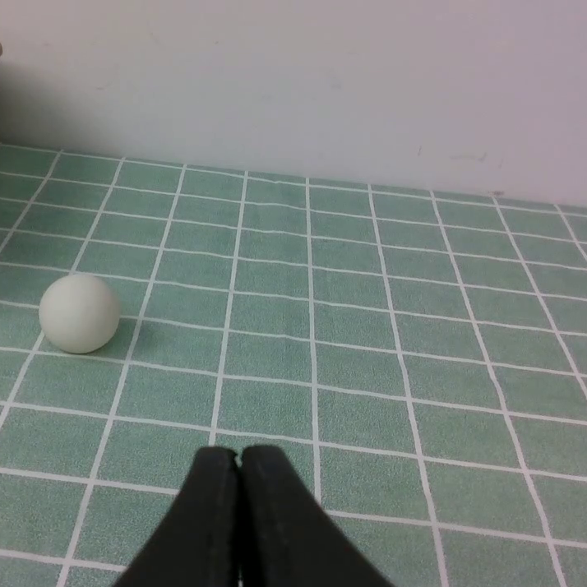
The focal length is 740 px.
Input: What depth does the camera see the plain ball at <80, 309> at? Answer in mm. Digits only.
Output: 363
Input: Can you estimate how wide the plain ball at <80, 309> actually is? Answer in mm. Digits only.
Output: 41
